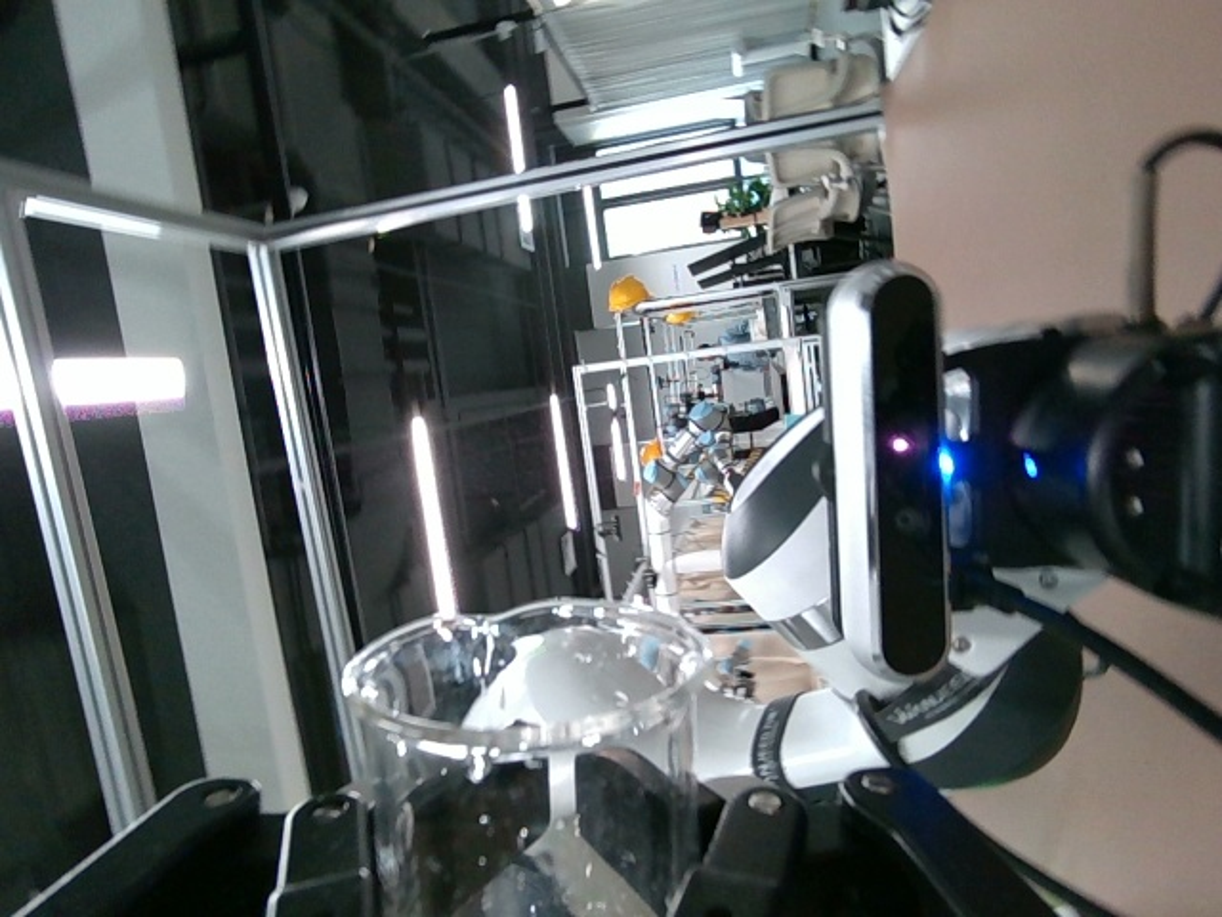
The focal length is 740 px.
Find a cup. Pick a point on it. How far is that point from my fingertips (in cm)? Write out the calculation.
Where the fingertips would meet: at (566, 730), depth ≈ 16.4 cm
Cup: at (527, 778), depth ≈ 9.8 cm
Ahead = object depth - fingertip depth = 9.8 - 16.4 = -6.6 cm
Right of the fingertips ≈ -0.1 cm
Down from the fingertips ≈ -1.8 cm
Straight-line distance = √(ahead² + right² + down²) = √((-6.6)² + (-0.1)² + (-1.8)²) = 6.8 cm
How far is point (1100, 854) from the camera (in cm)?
64.3
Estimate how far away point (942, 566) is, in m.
0.192
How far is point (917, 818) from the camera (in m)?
0.096
